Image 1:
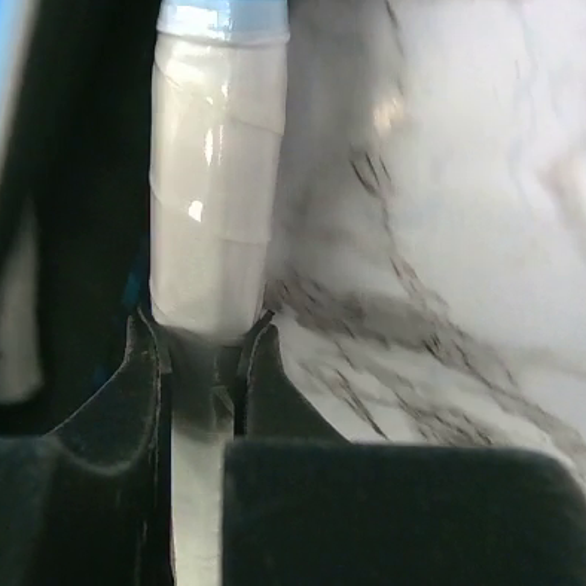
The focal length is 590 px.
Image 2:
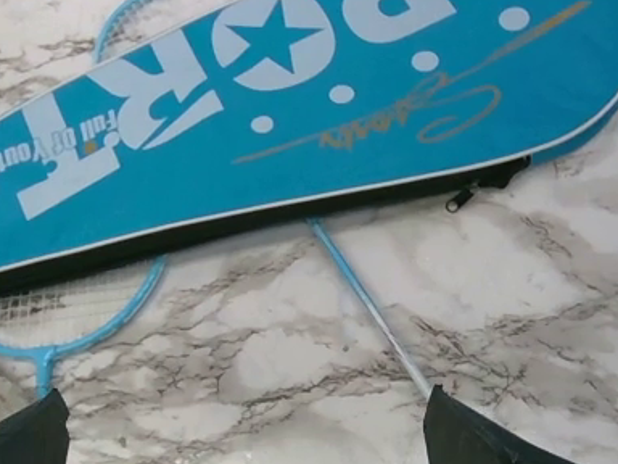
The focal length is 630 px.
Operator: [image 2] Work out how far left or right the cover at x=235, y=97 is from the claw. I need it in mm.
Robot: Left by 17 millimeters.
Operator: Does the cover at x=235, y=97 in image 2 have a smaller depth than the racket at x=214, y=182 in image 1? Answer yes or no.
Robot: No.
